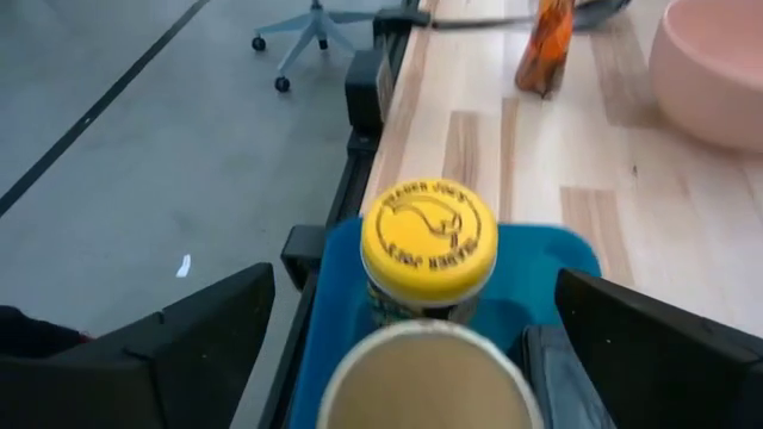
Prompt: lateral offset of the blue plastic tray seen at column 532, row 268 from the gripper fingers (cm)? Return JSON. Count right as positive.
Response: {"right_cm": 6.5}

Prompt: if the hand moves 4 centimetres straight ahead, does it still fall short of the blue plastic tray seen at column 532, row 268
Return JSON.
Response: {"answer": true}

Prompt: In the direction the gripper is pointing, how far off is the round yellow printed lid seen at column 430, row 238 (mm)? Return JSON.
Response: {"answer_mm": 27}

